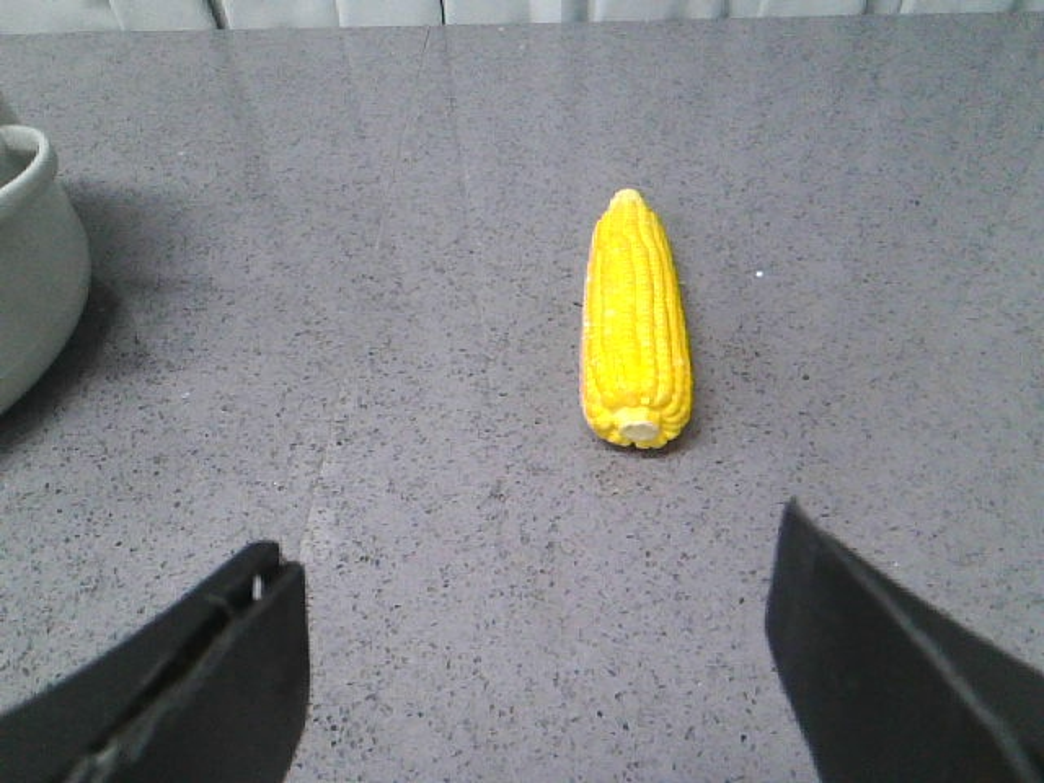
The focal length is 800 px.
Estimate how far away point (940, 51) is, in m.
0.633
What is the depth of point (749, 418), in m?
0.390
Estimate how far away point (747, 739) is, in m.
0.290
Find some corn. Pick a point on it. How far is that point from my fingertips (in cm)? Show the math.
Where the fingertips would meet: pixel (537, 592), depth ≈ 11.7 cm
Corn: pixel (637, 371), depth ≈ 35.7 cm
Forward = object depth - fingertip depth = 35.7 - 11.7 = 24.0 cm
Right of the fingertips ≈ 5.0 cm
Down from the fingertips ≈ -3.3 cm
Straight-line distance = √(forward² + right² + down²) = √(24.0² + 5.0² + (-3.3)²) = 24.7 cm
